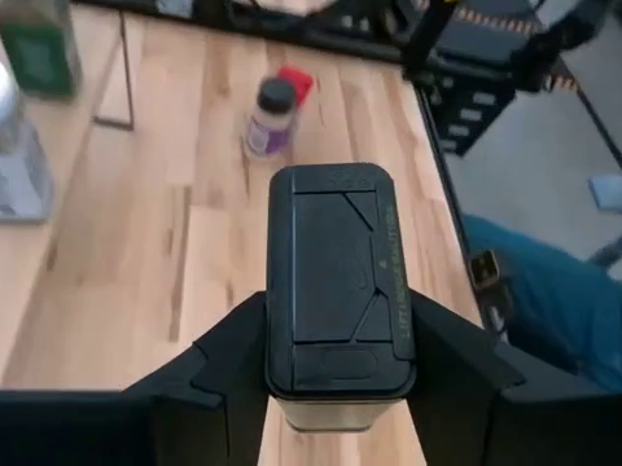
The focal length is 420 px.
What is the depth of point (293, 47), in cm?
71.4
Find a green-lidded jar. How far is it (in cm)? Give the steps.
Location: (33, 21)
Endpoints: (6, 53), (74, 41)
Size in pixels = √((74 − 6)² + (53 − 41)²) = 69 px
True size ≈ 4.9 cm
Depth = focal length × true size ÷ size in pixels = 420 × 4.9 ÷ 69 = 29.8 cm
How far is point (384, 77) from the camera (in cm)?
74.2
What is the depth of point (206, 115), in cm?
58.0
